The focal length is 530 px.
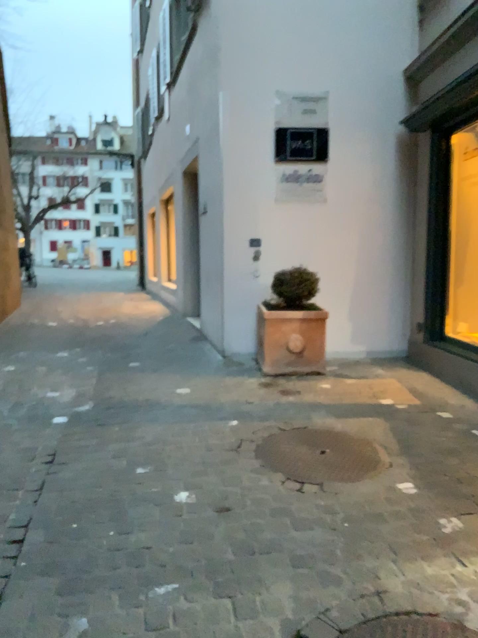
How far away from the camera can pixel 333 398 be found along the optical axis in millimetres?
3859

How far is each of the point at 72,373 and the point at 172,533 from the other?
2665 mm

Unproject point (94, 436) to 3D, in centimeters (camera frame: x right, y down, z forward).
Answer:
(-87, 75, 320)

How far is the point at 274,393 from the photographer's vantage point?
13.1ft

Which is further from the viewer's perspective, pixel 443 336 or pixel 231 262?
pixel 231 262

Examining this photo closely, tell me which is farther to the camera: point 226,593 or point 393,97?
point 393,97

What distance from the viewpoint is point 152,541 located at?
6.93ft

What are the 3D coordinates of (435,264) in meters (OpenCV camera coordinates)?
(1.72, -0.42, 4.61)

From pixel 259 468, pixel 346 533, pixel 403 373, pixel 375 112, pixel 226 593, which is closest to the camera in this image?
pixel 226 593

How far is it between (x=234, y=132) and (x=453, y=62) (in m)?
1.93

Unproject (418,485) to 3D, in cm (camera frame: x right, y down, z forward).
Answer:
(86, 82, 252)

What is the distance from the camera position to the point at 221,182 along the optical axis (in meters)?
4.95

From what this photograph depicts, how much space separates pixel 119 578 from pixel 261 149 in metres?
3.99

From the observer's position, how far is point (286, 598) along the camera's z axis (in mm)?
1799

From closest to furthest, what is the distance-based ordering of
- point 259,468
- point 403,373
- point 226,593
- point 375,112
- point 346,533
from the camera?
point 226,593 < point 346,533 < point 259,468 < point 403,373 < point 375,112

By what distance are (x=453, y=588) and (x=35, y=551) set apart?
1.55 meters

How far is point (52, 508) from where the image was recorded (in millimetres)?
2373

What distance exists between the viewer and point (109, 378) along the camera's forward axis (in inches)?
173

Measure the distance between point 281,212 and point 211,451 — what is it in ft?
8.86

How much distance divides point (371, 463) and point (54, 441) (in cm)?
182

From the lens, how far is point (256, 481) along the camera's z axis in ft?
8.59

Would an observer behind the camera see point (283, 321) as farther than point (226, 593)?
Yes

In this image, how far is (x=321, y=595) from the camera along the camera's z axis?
1807mm
